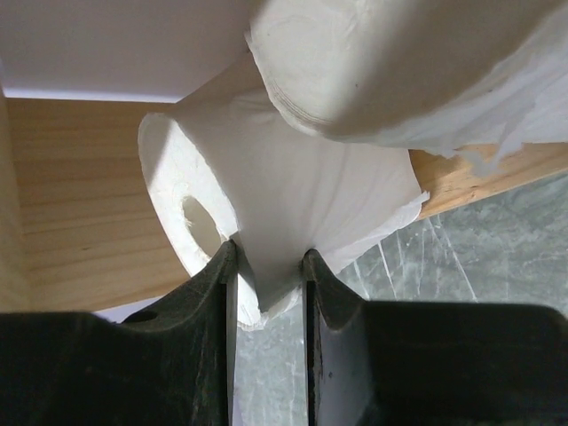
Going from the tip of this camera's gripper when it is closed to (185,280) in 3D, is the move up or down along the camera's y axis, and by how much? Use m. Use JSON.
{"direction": "down", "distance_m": 0.051}

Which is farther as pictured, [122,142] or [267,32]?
[122,142]

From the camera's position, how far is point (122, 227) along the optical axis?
322mm

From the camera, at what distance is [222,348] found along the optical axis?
94 millimetres

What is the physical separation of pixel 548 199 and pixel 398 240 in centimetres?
11.6

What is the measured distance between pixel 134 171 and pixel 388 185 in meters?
0.267

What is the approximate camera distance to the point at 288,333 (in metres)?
0.478

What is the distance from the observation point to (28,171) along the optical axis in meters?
0.299

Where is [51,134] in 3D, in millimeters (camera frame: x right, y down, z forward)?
(-219, -70, 316)

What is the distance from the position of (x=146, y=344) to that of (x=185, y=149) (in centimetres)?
9.6

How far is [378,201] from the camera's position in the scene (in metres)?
0.164

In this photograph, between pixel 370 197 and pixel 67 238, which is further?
pixel 67 238

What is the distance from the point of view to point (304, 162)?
0.459ft

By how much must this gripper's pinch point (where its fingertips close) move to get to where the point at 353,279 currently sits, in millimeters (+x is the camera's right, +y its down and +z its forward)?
(66, 52, 200)

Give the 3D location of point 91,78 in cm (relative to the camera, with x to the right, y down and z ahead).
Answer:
(-18.5, -12.3, 32.2)

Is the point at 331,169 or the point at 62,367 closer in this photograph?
the point at 62,367

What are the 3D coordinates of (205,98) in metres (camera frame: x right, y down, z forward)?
(-0.033, -0.044, 0.136)

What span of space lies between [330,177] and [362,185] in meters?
0.020

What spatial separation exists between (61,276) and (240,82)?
248 mm

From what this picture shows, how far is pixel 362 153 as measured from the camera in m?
0.157

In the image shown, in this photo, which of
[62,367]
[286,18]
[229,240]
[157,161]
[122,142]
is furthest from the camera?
[122,142]

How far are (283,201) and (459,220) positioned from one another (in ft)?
0.536

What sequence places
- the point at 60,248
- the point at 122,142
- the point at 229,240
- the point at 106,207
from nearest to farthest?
the point at 229,240 < the point at 60,248 < the point at 106,207 < the point at 122,142

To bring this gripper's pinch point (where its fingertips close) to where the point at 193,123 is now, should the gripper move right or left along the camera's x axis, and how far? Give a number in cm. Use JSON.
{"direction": "left", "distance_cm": 3.2}

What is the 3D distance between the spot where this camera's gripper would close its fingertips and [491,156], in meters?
0.099

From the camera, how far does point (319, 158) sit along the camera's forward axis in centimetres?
14.3

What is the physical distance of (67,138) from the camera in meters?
0.321
